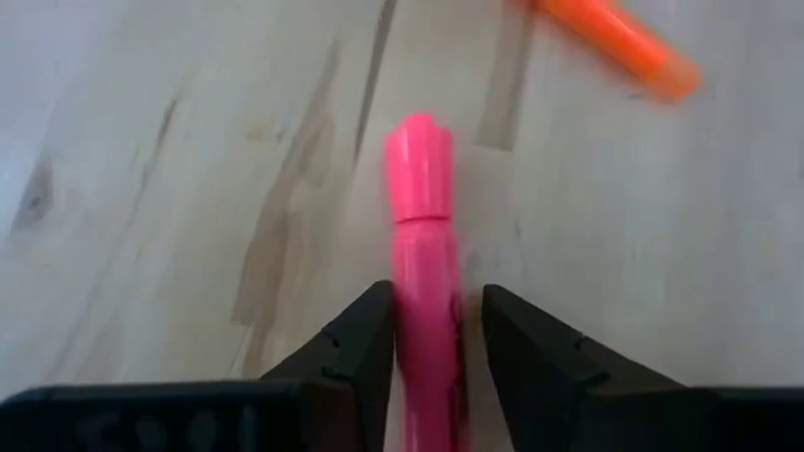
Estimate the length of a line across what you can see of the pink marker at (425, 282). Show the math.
True size ~ 1.7 cm
Edge pixels: (393, 284), (457, 281)
Size in the image = sqrt((457 - 393)**2 + (284 - 281)**2) = 64 px
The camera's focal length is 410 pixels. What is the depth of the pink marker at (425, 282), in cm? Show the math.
Depth = focal length * true size / size in the image = 410 * 1.7 / 64 = 10.9 cm
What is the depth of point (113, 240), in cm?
11.3
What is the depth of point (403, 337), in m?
0.102
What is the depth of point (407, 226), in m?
0.106
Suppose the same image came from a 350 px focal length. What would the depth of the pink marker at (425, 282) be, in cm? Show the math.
Depth = focal length * true size / size in the image = 350 * 1.7 / 64 = 9.3 cm
